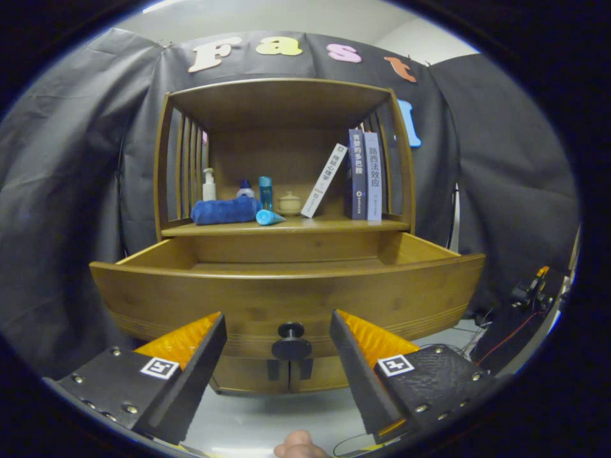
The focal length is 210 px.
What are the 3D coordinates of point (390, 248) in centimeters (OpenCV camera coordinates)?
(20.4, 5.1, 46.9)

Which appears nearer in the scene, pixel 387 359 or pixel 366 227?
pixel 387 359

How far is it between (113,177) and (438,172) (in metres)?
1.444

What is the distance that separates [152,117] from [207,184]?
1.655 ft

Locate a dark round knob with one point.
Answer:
[291, 343]

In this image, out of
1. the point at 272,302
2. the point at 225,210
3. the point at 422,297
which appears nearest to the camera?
the point at 272,302

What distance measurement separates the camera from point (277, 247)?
0.521 metres

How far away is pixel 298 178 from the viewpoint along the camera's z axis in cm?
73.2

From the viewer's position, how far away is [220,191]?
699mm

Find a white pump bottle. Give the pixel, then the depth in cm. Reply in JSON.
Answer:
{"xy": [209, 186], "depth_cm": 60.4}

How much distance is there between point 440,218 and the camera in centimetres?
92.1

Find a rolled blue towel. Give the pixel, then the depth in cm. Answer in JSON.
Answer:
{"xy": [226, 210], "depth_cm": 46.6}

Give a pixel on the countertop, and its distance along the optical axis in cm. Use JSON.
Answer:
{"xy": [339, 224], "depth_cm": 44.3}

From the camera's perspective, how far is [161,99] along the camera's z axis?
1.887 feet

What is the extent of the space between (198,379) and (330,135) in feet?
2.759

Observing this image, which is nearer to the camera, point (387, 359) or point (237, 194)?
point (387, 359)

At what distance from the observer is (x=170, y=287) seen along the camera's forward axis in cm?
16.6

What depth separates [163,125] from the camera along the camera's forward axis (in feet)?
1.067

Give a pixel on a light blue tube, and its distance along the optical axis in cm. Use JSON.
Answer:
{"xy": [268, 218], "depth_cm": 40.6}

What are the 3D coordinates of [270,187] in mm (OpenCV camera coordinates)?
(-108, -153, 645)

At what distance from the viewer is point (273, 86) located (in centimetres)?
38.3

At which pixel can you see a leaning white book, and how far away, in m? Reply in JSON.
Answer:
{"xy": [324, 180], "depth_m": 0.561}

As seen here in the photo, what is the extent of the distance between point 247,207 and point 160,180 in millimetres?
225
